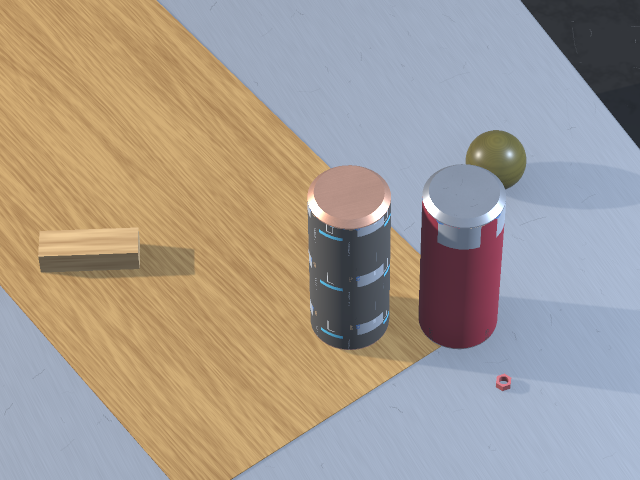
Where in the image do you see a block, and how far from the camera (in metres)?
(89,250), 1.592 metres

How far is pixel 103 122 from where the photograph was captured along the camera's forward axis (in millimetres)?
1692

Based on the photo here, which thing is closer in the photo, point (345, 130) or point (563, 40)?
point (345, 130)

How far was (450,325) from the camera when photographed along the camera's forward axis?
1532 mm

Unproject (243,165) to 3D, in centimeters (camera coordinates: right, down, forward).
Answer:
(-5.5, -5.3, 166.4)

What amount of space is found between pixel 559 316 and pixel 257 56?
12.75 inches

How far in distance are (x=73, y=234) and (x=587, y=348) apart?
36.0 centimetres

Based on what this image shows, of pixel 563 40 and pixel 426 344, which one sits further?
pixel 563 40

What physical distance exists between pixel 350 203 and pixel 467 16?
13.49 inches

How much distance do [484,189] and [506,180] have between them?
15.6cm

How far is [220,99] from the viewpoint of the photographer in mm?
1706

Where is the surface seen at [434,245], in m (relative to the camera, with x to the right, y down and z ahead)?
(0.073, 0.004, 1.480)

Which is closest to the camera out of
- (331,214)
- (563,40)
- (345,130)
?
(331,214)

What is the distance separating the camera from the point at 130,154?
65.83 inches

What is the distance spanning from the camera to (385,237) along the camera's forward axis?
148.2cm

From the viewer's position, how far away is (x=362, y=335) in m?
1.541

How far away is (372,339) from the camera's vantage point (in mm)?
1550

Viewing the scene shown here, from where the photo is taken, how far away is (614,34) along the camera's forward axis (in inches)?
114.91
